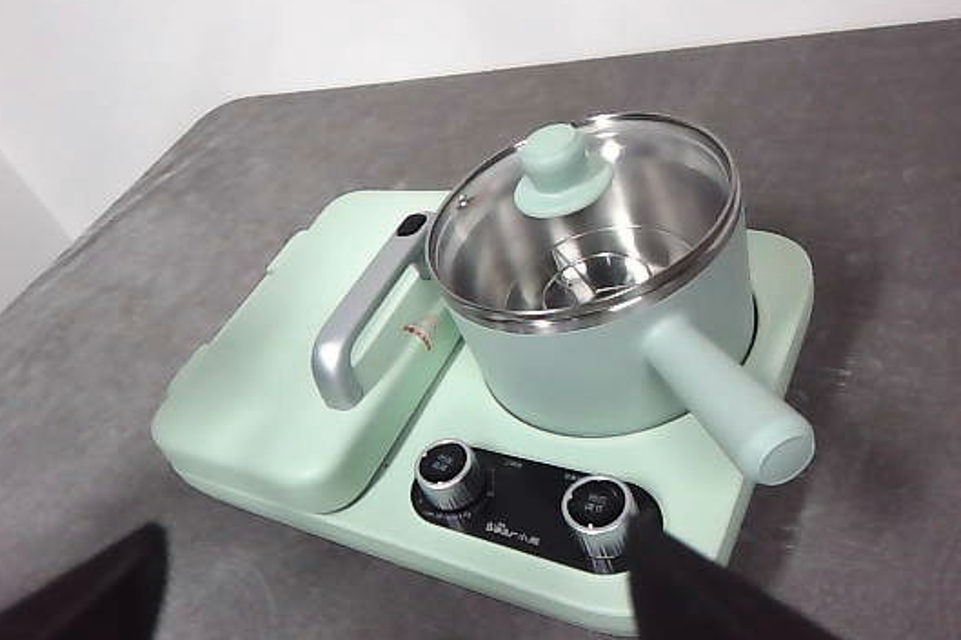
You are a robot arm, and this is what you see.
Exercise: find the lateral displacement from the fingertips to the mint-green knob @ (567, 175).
8.0 cm to the right
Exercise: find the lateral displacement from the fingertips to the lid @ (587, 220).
9.9 cm to the right
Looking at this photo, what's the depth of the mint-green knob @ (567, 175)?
38.2 cm
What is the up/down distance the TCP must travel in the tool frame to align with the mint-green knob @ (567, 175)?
1.0 cm up
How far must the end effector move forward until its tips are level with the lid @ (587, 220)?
31.1 cm
